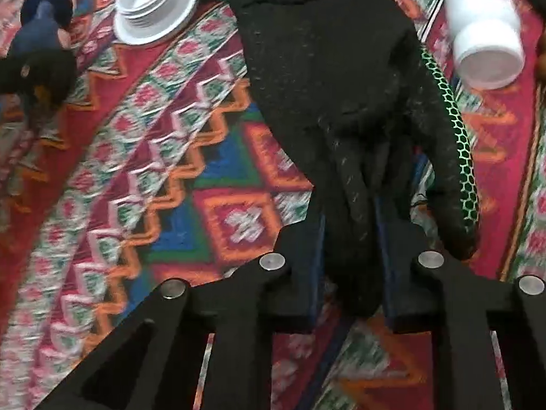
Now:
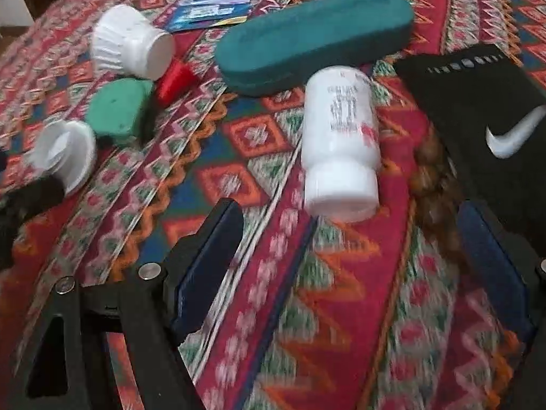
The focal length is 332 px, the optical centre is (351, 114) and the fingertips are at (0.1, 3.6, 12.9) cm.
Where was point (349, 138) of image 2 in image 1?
[502, 3]
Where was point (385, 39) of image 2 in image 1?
out of view
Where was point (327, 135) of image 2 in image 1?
out of view
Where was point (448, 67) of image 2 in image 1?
out of view
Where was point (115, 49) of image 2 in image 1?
out of view
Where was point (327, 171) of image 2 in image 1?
[482, 28]
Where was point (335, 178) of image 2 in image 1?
[491, 34]
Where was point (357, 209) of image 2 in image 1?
[503, 72]
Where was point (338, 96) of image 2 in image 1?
out of view
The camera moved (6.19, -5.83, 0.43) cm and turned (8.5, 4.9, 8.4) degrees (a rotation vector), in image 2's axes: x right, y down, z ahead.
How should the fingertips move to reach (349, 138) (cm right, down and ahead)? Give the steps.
Match in image 1: (502, 3)
Lens distortion: too large to triangulate
Estimated depth ≈ 17.2 cm
Right of the camera = (x - centre x) * depth / focal length = (349 - 351) * 17.2 / 332 = -0.1 cm
Down from the camera = (y - centre y) * depth / focal length = (138 - 114) * 17.2 / 332 = 1.2 cm
From the fingertips = (right, down, depth) - fingertips = (-0.1, 1.2, 17.2) - (0.1, 3.6, 12.9) = (-0.2, -2.4, 4.3) cm
Would the fingertips close on that exact spot? no
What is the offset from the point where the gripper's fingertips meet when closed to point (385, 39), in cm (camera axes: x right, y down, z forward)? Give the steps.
Match in image 1: out of view, so can't triangulate
Estimated depth ≈ 25.8 cm
Right of the camera ≈ 2.8 cm
Down from the camera ≈ -6.0 cm
From the fingertips = (right, down, depth) - fingertips = (2.8, -6.0, 25.8) - (0.1, 3.6, 12.9) = (2.7, -9.6, 12.9) cm
Would the fingertips close on that exact spot? no
